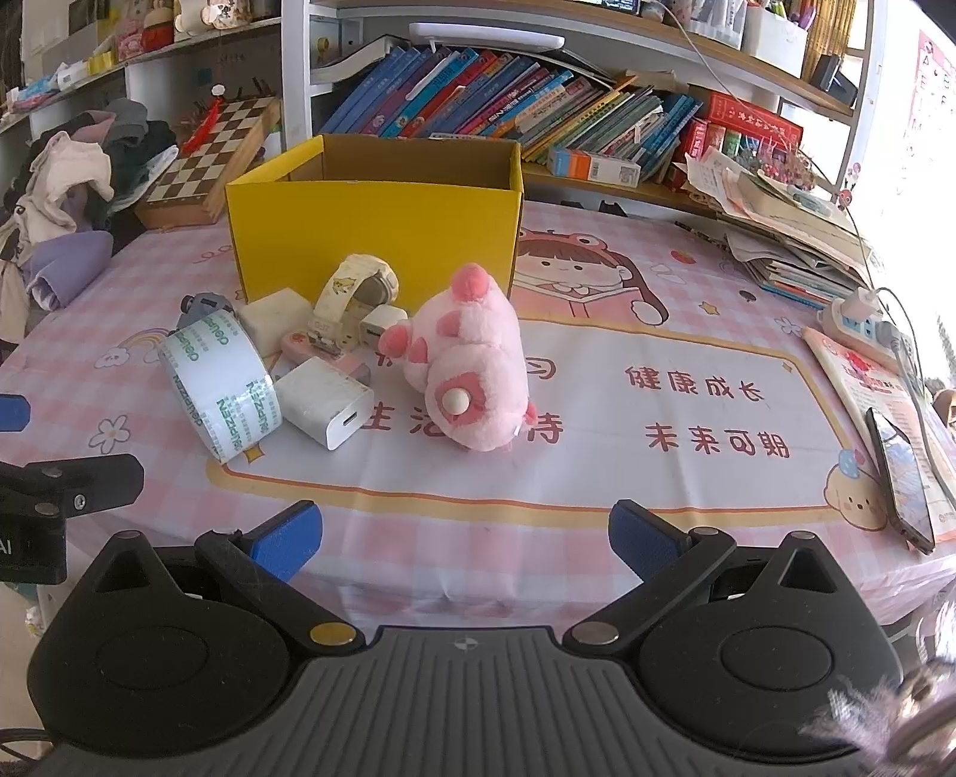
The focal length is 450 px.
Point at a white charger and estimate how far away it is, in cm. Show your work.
Pixel: (326, 401)
Endpoints: (301, 430), (342, 371)
Size in pixels = sqrt((342 - 301)^2 + (430 - 371)^2) = 72 px
Real size ≈ 4.5 cm
Distance = focal length * real size / size in pixels = 450 * 4.5 / 72 = 28.1 cm
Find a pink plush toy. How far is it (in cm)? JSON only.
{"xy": [472, 371], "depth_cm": 23.8}
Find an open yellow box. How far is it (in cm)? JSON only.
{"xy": [377, 231], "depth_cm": 31.8}
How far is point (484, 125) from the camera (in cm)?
63.4
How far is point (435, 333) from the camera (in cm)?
25.7
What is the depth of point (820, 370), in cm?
37.8
